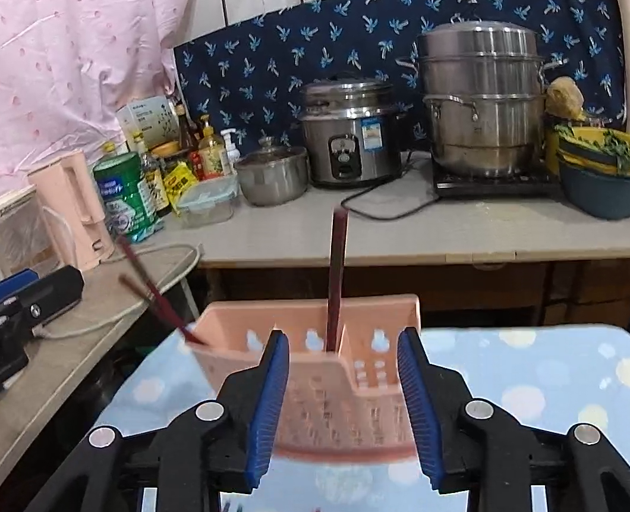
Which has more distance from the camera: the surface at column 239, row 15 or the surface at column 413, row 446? the surface at column 239, row 15
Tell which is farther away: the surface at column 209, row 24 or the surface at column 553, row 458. the surface at column 209, row 24
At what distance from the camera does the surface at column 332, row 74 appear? around 39.8 inches
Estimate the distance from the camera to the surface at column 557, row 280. around 25.6 inches
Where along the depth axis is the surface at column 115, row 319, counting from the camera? around 19.0 inches
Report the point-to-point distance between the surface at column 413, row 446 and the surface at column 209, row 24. around 54.3 inches
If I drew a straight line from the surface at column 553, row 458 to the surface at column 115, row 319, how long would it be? around 21.6 inches
